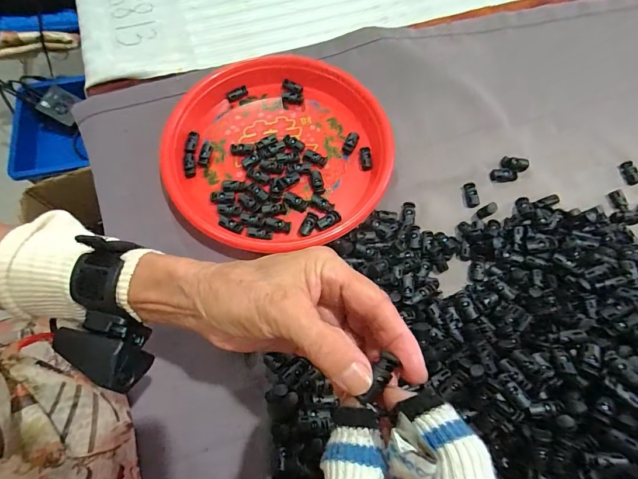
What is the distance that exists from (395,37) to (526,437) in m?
0.473

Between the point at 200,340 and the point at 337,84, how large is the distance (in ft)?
1.103

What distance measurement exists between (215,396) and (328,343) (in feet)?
0.727

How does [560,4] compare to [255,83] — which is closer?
[255,83]

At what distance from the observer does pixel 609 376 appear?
0.308m

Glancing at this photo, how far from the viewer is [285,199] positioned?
0.403 metres

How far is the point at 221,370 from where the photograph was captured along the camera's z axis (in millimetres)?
348

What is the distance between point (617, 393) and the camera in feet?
0.982

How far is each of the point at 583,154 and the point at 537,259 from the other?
0.168 meters

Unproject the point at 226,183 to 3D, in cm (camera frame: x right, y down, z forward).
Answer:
(-10.5, -6.3, 40.6)

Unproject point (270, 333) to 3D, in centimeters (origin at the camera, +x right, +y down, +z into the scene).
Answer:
(-2.5, 4.7, 18.2)

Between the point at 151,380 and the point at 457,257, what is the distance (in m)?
0.333

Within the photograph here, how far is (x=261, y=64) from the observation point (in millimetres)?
455

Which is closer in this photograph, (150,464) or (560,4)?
(150,464)

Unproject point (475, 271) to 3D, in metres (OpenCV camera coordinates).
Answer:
(0.159, 0.033, 0.388)

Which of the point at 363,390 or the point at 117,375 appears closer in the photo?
the point at 363,390

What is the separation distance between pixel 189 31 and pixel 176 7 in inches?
2.27

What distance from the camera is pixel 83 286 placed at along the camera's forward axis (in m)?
0.227

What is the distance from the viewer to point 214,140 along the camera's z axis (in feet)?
1.440

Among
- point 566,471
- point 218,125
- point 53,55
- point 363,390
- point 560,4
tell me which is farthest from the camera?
point 53,55

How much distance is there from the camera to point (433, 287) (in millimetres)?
372

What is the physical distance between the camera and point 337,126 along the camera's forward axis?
17.94 inches

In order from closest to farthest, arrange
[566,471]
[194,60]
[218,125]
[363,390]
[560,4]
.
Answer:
1. [363,390]
2. [566,471]
3. [218,125]
4. [194,60]
5. [560,4]
